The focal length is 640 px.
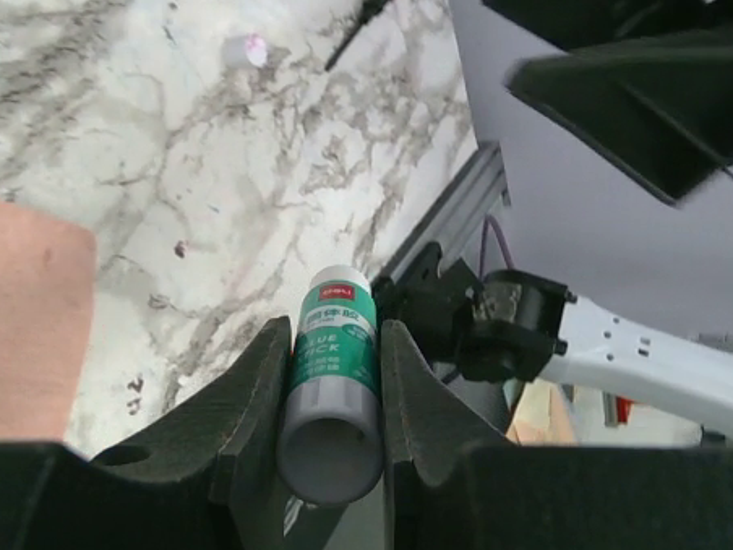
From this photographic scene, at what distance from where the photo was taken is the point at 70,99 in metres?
0.304

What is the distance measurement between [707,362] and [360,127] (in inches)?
13.02

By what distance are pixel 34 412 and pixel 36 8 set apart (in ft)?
0.608

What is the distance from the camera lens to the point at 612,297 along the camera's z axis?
2.768 ft

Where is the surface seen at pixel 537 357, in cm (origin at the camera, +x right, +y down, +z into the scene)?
(13.2, 6.4, 49.4)

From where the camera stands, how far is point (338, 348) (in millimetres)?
128

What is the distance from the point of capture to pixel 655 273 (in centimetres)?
79.6

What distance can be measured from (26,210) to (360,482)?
0.225 meters

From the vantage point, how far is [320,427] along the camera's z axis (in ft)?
0.365

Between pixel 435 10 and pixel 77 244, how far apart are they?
18.95 inches

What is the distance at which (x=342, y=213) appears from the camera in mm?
514

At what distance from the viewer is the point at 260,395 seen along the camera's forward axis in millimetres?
100

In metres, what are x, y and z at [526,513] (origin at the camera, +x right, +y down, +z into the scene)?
(0.008, 0.013, 0.034)

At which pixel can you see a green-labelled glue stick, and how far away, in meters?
[333,377], 0.118 meters

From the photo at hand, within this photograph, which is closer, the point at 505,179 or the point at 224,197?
the point at 224,197

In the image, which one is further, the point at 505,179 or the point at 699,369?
the point at 505,179

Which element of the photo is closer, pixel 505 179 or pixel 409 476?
pixel 409 476

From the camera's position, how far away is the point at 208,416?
8.9 centimetres
